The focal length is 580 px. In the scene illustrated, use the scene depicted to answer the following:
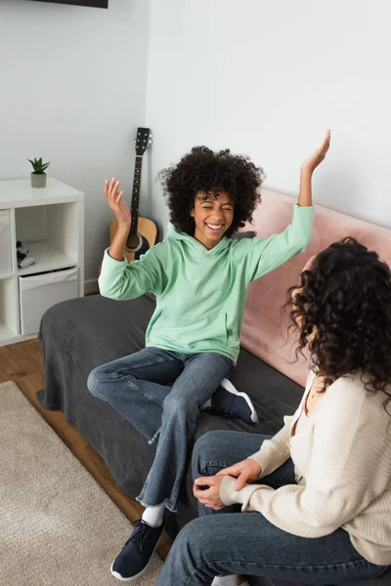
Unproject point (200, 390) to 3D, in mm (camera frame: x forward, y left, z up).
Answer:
(1661, -15, -279)

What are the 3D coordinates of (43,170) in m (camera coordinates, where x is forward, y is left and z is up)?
(2.72, 0.71, 0.58)

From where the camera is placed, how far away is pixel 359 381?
44.1 inches

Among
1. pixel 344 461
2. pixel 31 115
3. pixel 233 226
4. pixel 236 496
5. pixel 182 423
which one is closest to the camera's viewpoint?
pixel 344 461

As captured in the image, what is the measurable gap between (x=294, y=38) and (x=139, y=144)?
1094 mm

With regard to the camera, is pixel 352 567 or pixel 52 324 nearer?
pixel 352 567

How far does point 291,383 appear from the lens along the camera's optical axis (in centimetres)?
193

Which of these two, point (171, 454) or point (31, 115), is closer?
point (171, 454)

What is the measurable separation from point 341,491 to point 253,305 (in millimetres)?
1123

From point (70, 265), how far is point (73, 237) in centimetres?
13

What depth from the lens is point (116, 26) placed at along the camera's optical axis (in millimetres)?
2812

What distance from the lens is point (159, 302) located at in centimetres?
190

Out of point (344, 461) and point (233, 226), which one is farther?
point (233, 226)

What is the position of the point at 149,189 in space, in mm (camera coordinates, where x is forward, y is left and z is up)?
(3193, 256, 569)

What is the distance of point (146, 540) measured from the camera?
5.28 ft

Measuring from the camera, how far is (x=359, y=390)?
1111mm

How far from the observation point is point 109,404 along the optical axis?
1819 millimetres

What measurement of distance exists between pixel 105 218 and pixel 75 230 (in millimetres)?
451

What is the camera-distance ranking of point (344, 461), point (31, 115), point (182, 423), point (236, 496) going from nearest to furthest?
point (344, 461), point (236, 496), point (182, 423), point (31, 115)

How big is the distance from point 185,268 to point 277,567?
95 cm

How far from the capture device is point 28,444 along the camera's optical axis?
205 centimetres

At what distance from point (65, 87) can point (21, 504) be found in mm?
1902

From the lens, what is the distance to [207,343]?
1.83m
